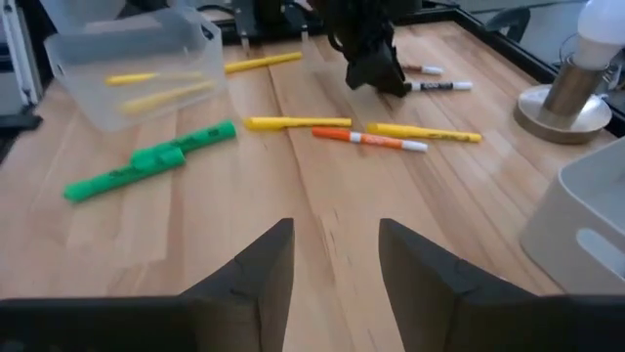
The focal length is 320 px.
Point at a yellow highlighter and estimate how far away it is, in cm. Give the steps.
Position in the image: (135, 107)
Opposite edges: (120, 110), (211, 87)
Size in the image = √((211 - 120)² + (110 - 87)²) = 94 px
True size ≈ 11.7 cm
Distance = focal length × true size / size in the image = 320 × 11.7 / 94 = 39.8 cm
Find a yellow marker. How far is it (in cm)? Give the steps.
Position in the image: (400, 131)
Opposite edges: (366, 128), (481, 137)
Size in the image = √((481 - 366)² + (137 - 128)²) = 115 px
True size ≈ 13.6 cm
Distance = focal length × true size / size in the image = 320 × 13.6 / 115 = 37.8 cm
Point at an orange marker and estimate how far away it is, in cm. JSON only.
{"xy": [344, 135], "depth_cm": 37.7}
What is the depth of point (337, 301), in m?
0.251
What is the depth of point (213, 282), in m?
0.062
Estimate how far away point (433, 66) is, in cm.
50.1
